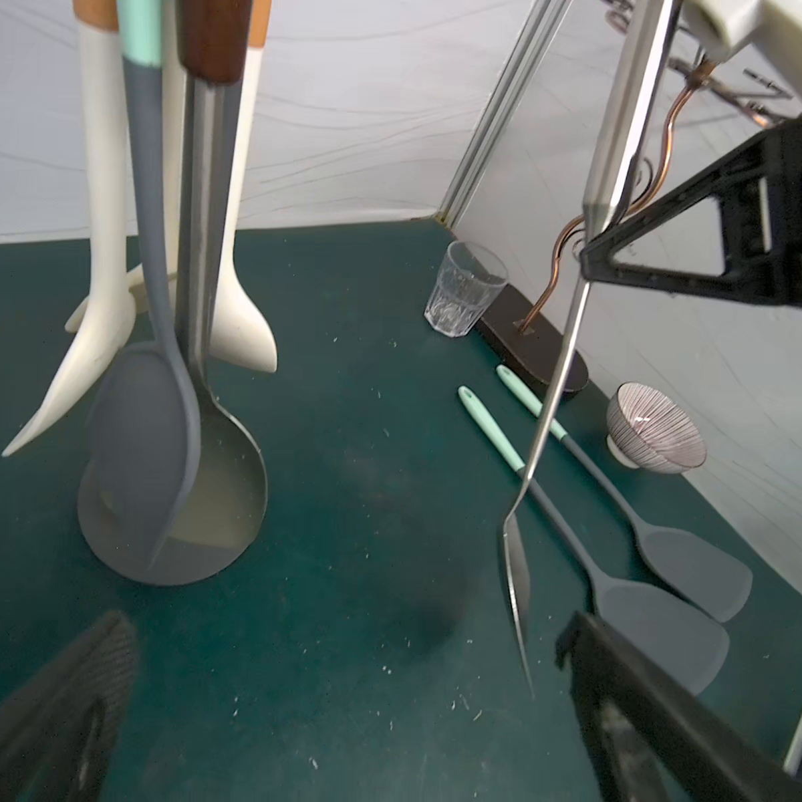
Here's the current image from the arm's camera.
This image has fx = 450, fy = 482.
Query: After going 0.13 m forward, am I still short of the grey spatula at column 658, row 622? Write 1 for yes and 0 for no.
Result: 1
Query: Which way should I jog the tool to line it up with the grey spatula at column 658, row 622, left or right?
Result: right
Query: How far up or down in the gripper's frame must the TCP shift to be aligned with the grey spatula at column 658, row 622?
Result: down 0.256 m
